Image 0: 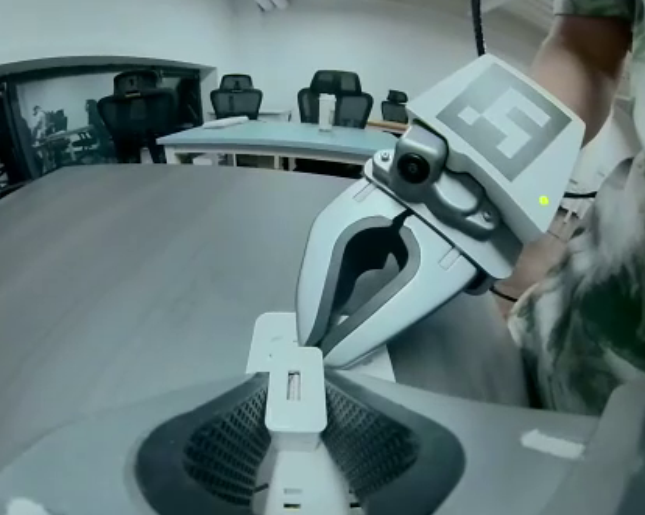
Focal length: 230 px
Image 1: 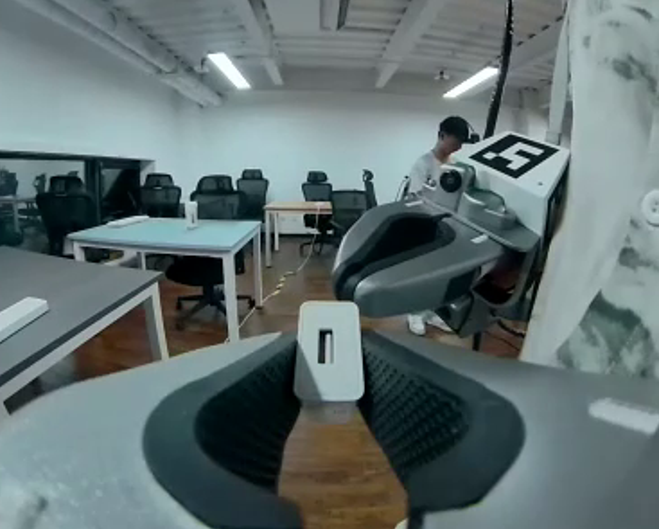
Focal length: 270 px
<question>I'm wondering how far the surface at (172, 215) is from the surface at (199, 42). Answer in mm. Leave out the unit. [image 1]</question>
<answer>2087</answer>
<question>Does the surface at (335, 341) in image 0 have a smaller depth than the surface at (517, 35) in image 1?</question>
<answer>yep</answer>
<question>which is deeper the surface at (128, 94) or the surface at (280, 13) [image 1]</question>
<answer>surface at (128, 94)</answer>
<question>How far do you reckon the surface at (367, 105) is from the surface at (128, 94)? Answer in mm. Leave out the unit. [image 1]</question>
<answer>3258</answer>
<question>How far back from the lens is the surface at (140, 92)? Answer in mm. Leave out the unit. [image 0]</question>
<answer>895</answer>
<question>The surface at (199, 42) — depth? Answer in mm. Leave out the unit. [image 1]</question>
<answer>2299</answer>
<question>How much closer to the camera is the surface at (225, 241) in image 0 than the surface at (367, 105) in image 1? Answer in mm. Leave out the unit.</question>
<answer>3287</answer>
